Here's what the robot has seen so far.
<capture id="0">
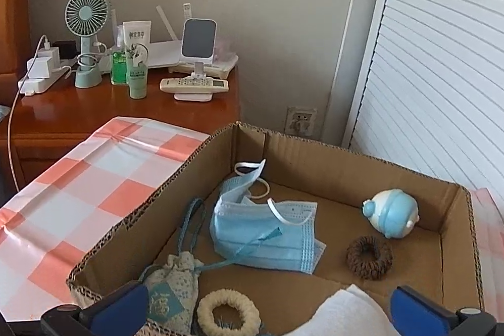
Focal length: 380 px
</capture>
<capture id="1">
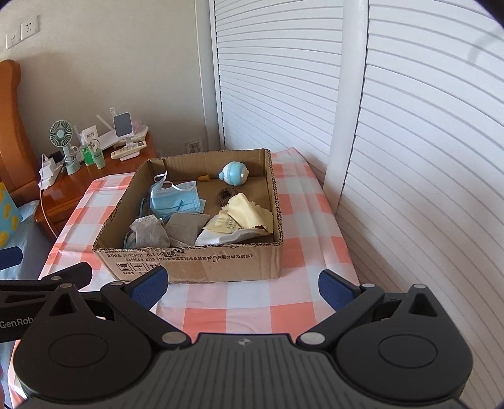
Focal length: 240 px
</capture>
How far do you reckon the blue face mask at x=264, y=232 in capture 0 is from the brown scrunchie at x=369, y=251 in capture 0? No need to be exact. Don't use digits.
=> one hundred five millimetres
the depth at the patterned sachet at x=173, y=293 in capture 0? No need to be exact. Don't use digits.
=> two hundred fifty-three millimetres
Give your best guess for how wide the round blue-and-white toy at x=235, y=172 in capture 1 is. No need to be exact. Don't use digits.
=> forty-eight millimetres
